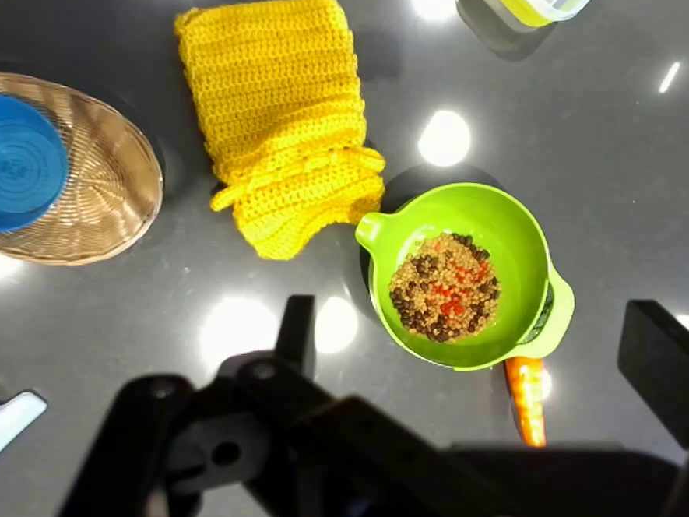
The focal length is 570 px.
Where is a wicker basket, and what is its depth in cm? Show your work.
Position in the image: (104, 201)
Edges: (1, 255), (43, 80)
Apparent span = √((43 − 1)² + (255 − 80)²) = 180 px
True span ≈ 16.2 cm
Depth = focal length × true span ÷ apparent span = 570 × 16.2 ÷ 180 = 51.3 cm
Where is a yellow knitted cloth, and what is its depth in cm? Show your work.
Position in the image: (279, 104)
Edges: (204, 142), (364, 108)
Apparent span = √((364 − 204)² + (142 − 108)²) = 164 px
True span ≈ 17.0 cm
Depth = focal length × true span ÷ apparent span = 570 × 17.0 ÷ 164 = 59.1 cm
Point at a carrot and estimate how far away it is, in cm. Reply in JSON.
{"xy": [528, 402], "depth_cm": 66.0}
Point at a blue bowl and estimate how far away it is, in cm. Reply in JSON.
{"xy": [15, 166], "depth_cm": 54.1}
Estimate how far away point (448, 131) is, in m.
0.664
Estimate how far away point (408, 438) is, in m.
0.089
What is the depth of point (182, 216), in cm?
59.6
